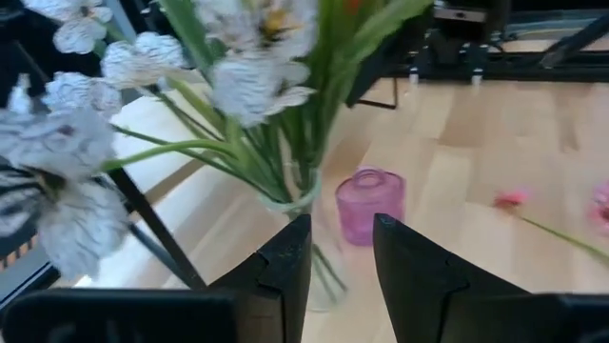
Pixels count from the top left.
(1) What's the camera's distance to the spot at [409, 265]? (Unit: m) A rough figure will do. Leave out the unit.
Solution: 0.08
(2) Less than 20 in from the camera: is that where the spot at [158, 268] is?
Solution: Yes
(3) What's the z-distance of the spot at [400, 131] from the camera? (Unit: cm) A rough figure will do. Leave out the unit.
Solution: 48
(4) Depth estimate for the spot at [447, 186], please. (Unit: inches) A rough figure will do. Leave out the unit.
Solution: 15
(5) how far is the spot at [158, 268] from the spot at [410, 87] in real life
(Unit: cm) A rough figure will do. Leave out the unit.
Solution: 50
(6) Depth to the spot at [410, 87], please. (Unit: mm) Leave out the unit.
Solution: 572
